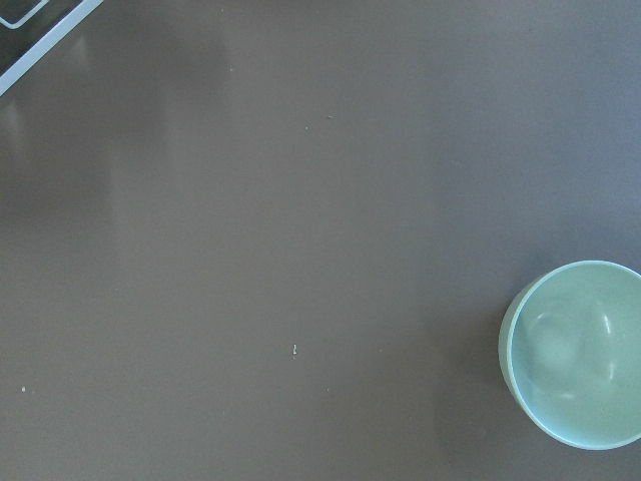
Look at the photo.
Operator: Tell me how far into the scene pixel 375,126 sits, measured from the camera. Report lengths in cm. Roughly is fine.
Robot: Approx. 39 cm.
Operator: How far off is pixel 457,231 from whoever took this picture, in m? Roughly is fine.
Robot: Approx. 0.39 m.
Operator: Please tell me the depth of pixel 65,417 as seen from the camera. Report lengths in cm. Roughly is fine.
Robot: Approx. 35 cm.
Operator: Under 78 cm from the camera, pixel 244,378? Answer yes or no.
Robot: Yes.
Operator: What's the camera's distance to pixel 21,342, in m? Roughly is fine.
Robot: Approx. 0.36 m.
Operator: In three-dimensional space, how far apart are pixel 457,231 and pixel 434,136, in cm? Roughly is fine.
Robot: Approx. 8 cm.
